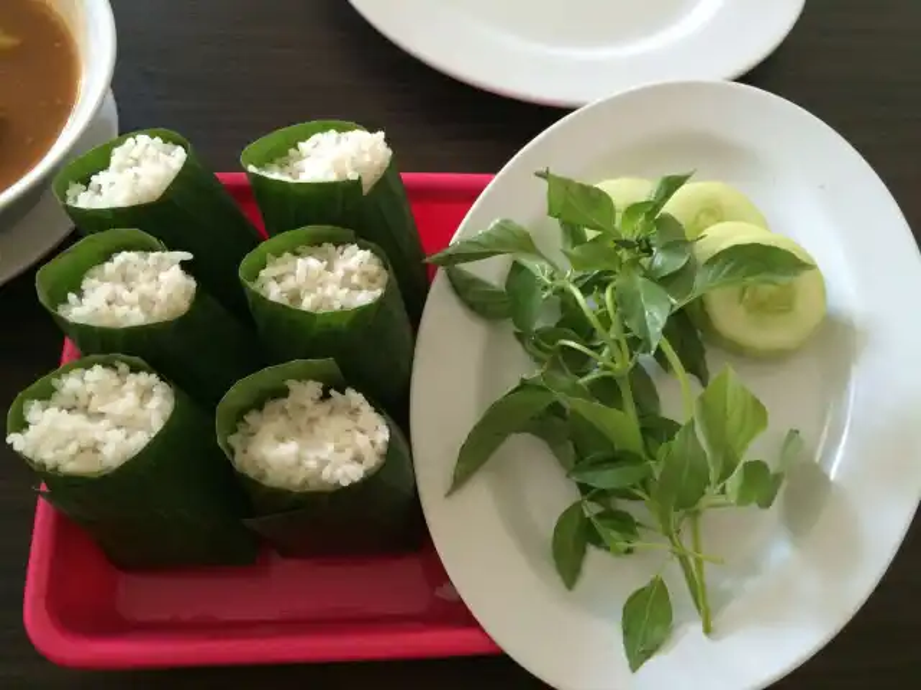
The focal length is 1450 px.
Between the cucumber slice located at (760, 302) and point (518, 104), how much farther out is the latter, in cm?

9.1

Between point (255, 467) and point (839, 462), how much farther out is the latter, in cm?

7.1

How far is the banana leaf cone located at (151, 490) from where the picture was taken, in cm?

44.9

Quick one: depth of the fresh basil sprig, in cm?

49.3

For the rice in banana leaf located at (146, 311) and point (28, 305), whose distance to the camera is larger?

point (28, 305)

